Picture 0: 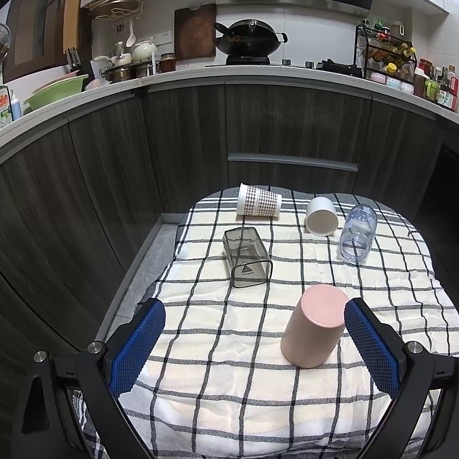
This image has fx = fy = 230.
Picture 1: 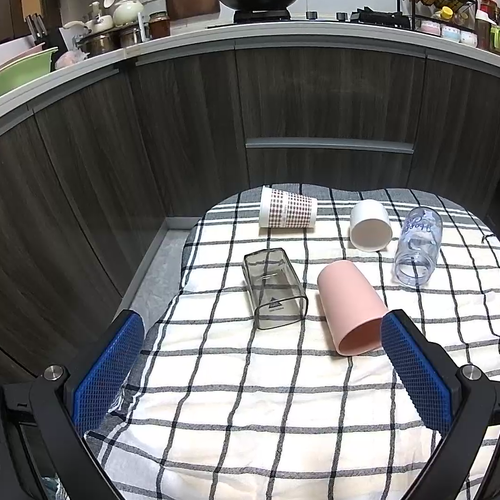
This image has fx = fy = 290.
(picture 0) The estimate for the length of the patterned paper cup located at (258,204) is 9.4 centimeters.
